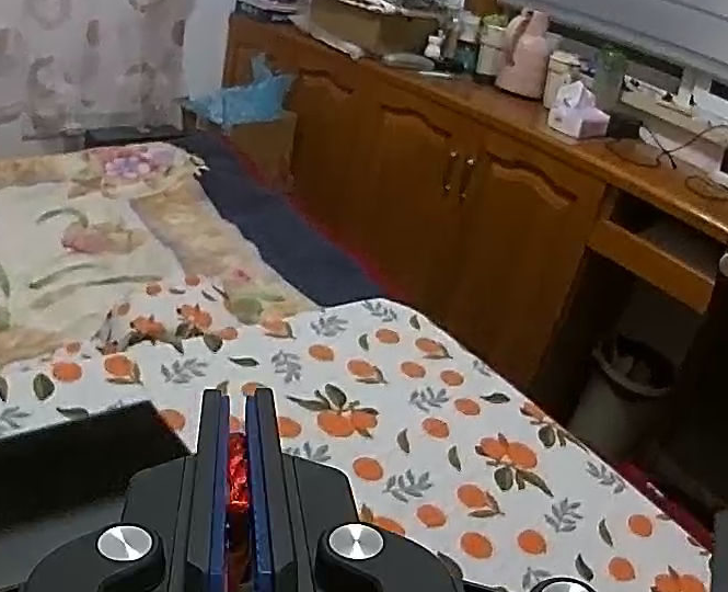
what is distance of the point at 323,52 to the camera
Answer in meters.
Looks like 1.942 meters.
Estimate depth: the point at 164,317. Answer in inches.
32.1 inches, roughly.
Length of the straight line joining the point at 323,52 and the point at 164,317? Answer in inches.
I'd say 53.8 inches.
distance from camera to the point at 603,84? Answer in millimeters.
The camera is 1660 millimeters from the point at 603,84.
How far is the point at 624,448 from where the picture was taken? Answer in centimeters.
About 165.7 centimeters.
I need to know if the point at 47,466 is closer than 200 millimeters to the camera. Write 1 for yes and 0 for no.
0
